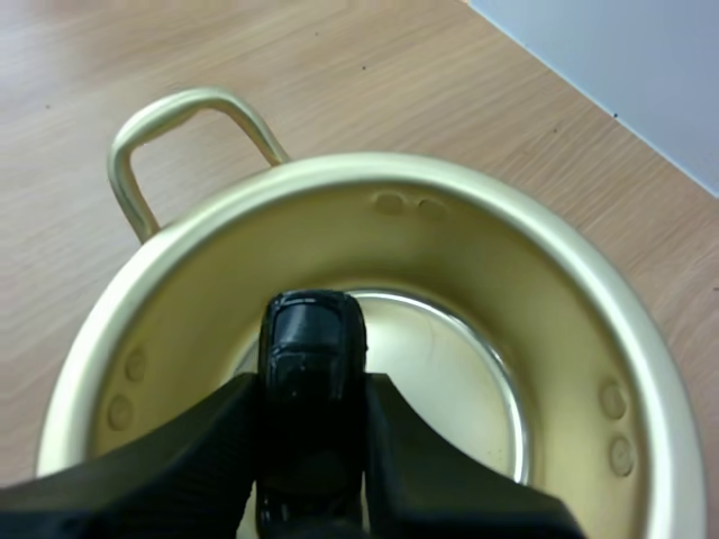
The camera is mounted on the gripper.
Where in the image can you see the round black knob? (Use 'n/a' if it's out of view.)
n/a
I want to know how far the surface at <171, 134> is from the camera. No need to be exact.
~25 cm
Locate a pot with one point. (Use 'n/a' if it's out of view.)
<448, 180>
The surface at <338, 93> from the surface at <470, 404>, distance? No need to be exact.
~19 cm
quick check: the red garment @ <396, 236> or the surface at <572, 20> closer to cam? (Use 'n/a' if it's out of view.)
n/a
